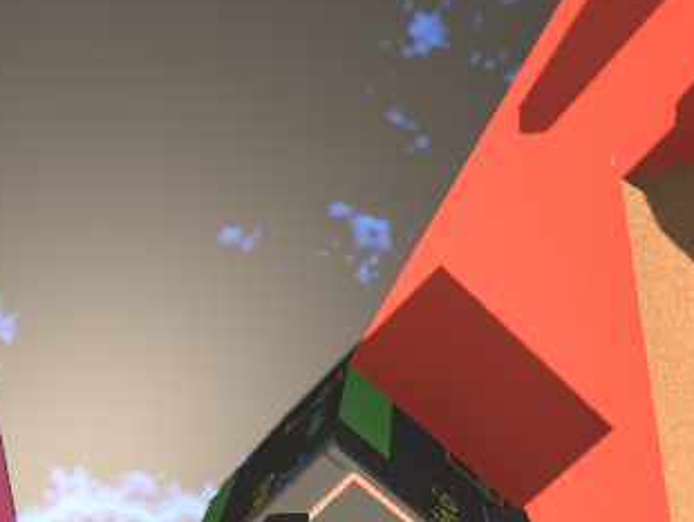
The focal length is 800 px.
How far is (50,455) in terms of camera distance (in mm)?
263

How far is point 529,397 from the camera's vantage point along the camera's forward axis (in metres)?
0.244

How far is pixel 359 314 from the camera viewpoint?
244 mm

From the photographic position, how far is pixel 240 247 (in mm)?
241

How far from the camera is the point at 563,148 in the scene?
22.4 cm

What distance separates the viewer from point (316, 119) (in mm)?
230
